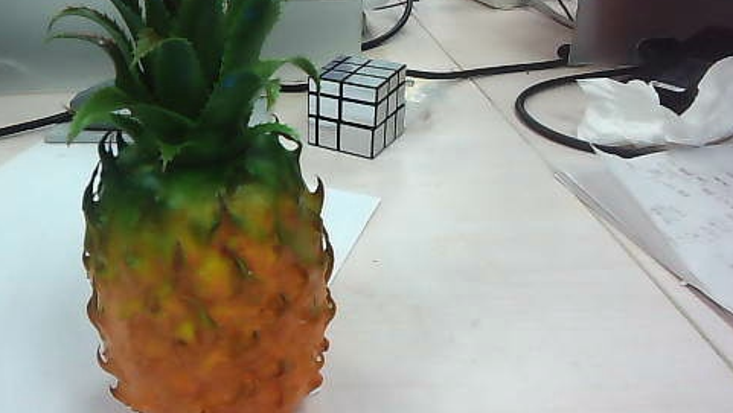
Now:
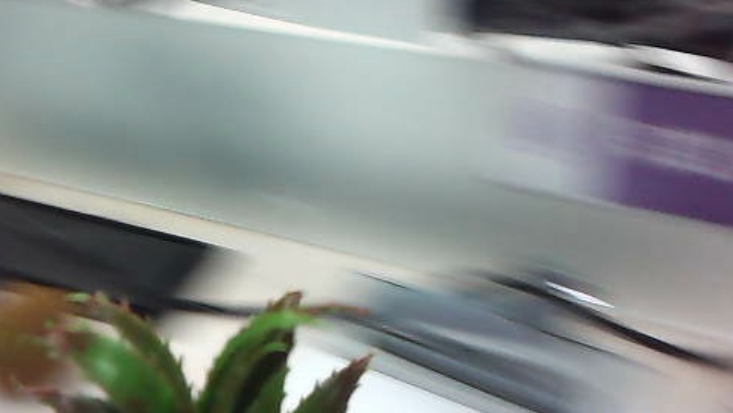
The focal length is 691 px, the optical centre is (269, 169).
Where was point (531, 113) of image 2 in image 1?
out of view
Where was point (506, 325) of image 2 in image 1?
hidden
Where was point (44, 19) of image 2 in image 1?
out of view
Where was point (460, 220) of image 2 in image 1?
hidden
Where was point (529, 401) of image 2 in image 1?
hidden
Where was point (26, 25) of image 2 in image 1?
out of view
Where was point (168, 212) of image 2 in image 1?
out of view
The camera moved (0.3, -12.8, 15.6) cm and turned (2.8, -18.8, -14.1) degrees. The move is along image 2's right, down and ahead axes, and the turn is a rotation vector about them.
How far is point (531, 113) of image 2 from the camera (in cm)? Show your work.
Match in image 1: out of view, so can't triangulate
Depth ≈ 43.2 cm
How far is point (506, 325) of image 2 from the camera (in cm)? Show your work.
Match in image 1: hidden, so can't triangulate
Depth ≈ 39.5 cm
